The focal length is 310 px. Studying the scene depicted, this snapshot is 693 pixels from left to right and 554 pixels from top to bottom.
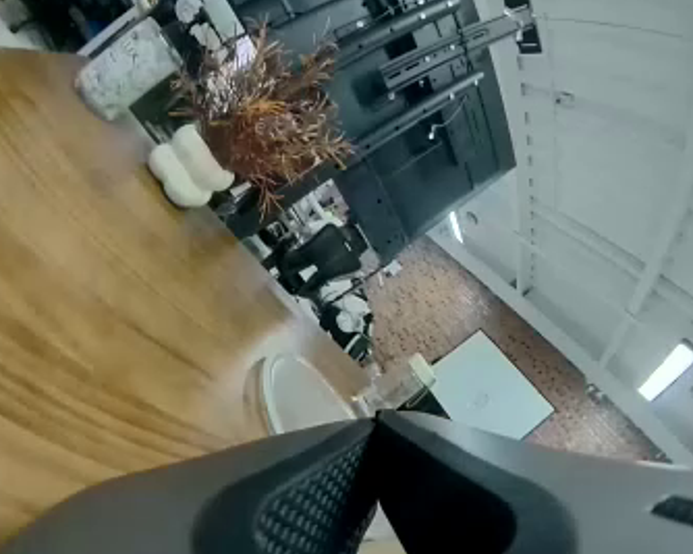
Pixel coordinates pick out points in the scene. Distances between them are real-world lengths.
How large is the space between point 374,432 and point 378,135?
736 millimetres

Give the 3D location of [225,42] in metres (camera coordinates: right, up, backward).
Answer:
(-0.146, 0.271, -0.302)

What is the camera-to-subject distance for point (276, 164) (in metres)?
0.40

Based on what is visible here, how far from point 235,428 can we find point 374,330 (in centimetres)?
379.4

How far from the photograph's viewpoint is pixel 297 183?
718mm

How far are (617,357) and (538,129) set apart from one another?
8.857 feet

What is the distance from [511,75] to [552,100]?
0.38 meters

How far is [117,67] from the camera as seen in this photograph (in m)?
0.27

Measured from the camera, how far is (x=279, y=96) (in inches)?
13.33

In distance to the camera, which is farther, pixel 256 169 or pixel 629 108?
pixel 629 108

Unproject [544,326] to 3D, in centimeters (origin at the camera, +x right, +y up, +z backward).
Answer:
(240.4, -62.8, -337.7)

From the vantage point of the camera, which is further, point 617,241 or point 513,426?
point 513,426

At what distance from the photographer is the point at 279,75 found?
1.077 ft

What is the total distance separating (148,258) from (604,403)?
426.0 centimetres

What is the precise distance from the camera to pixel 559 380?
3076 millimetres

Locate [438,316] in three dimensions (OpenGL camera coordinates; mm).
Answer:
(1161, -505, -3827)

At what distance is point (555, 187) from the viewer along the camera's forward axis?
240.6 centimetres

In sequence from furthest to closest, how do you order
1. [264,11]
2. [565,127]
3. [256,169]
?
[565,127], [264,11], [256,169]

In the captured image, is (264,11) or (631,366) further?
(631,366)

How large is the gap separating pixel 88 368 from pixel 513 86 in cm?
284.1

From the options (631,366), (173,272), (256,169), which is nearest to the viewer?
(173,272)

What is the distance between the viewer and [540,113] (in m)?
2.02

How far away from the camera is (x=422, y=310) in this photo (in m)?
3.93
